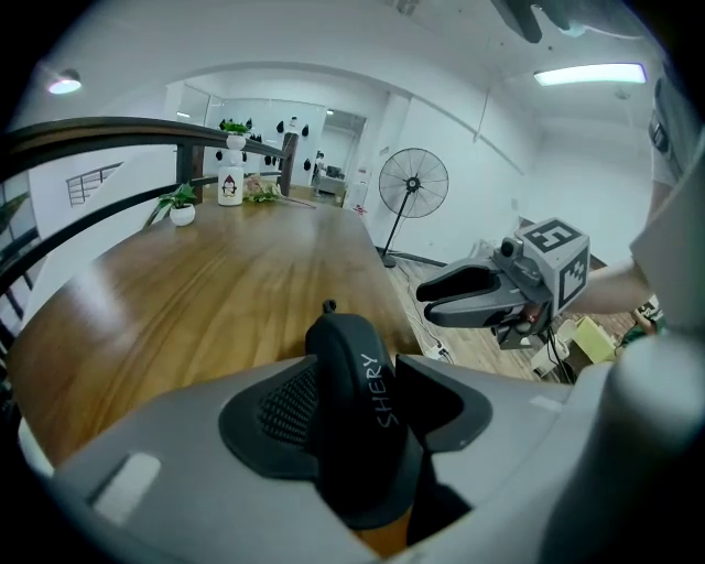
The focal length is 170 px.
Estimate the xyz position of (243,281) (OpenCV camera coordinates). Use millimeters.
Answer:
(-158, 4, 212)

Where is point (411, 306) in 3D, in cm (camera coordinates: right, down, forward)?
(57.0, 28.0, 159.9)

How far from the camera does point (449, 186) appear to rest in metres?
1.97

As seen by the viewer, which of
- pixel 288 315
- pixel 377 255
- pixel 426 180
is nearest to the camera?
pixel 288 315

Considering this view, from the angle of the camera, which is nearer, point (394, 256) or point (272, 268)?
point (272, 268)

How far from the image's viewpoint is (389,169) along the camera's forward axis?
5.339 feet

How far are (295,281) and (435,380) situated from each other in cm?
22.8

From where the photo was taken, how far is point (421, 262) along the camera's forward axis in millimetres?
2653

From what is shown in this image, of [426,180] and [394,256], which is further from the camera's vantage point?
[394,256]

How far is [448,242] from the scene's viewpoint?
2.49m

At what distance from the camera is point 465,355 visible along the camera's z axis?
1250 millimetres

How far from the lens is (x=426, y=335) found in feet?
4.41

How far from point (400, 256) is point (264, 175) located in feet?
6.76

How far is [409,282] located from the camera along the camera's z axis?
198.6 cm

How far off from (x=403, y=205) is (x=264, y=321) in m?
2.00

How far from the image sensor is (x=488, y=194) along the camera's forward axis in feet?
6.70

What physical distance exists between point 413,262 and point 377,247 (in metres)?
0.66
